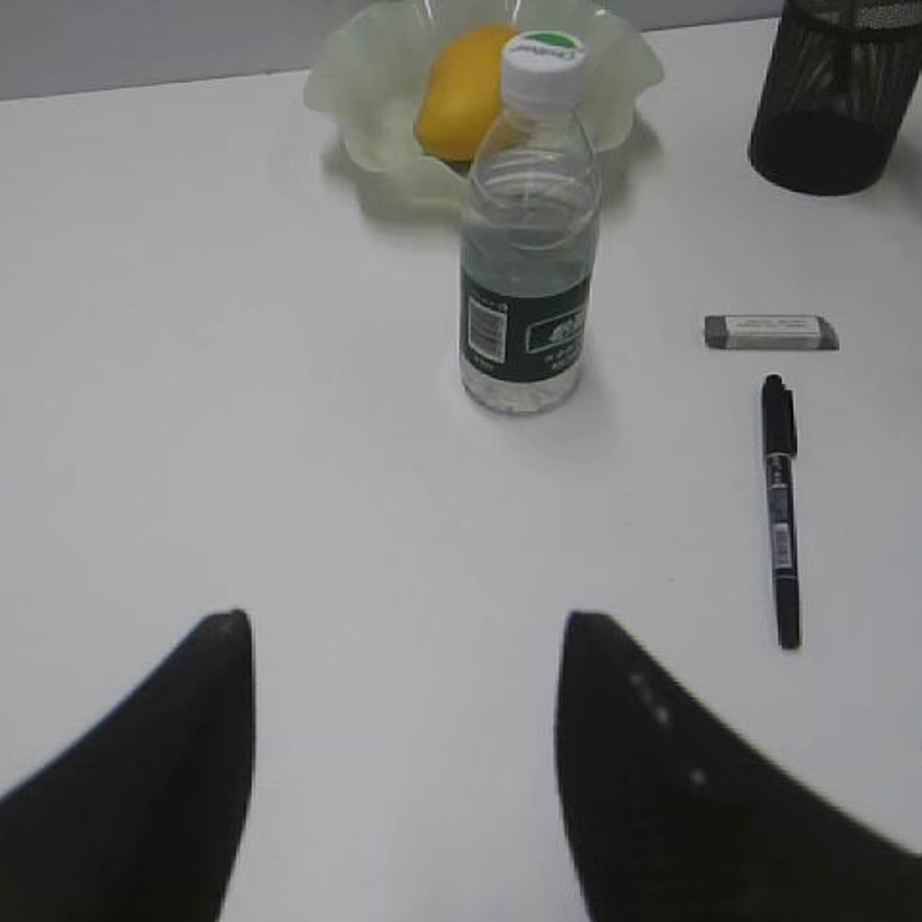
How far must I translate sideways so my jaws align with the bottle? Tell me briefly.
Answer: Around 5.3 cm to the right.
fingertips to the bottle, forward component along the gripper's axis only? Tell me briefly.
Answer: Around 27.6 cm to go.
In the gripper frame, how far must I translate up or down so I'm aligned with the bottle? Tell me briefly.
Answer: Roughly 3.4 cm up.
